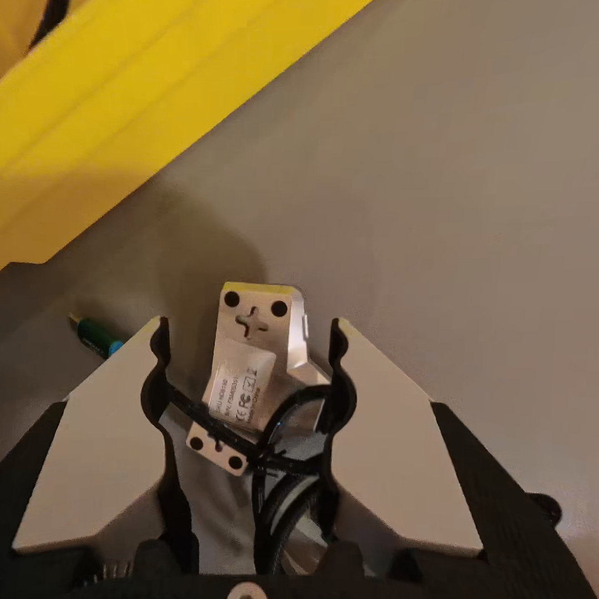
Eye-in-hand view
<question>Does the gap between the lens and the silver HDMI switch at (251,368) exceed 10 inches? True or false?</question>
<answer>False</answer>
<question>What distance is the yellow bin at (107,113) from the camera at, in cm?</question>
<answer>13.4</answer>
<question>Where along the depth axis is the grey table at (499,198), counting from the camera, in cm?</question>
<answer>19.9</answer>
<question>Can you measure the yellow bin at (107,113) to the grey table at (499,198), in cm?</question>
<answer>17.7</answer>
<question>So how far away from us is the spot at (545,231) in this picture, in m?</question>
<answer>0.198</answer>
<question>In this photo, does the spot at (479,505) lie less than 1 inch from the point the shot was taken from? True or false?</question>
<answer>False</answer>
